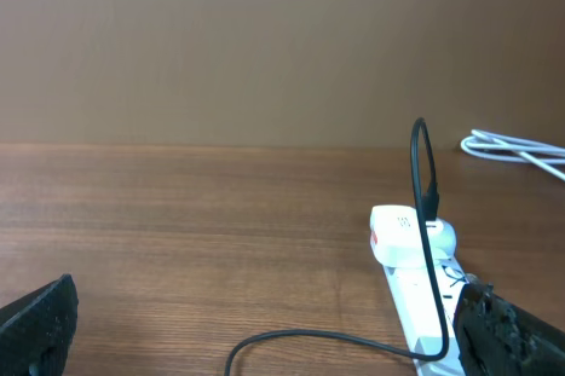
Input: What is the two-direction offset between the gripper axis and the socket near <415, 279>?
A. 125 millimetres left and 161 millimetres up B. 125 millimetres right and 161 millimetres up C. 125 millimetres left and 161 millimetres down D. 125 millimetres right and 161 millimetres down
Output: D
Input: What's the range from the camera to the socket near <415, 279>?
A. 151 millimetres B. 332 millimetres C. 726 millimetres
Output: B
